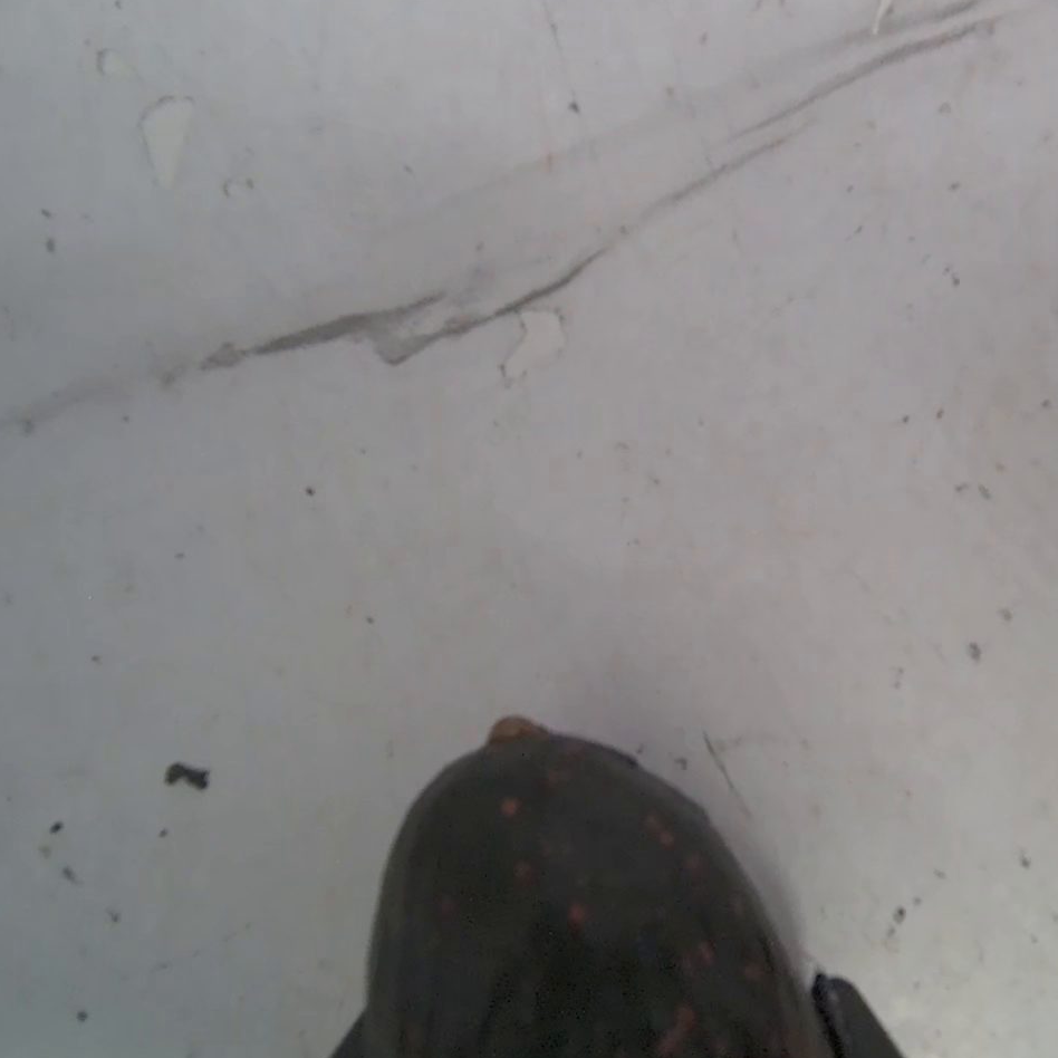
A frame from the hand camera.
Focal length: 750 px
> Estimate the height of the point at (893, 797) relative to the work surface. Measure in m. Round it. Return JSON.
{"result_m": 0.00}
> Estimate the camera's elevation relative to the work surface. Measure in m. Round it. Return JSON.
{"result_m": 0.10}
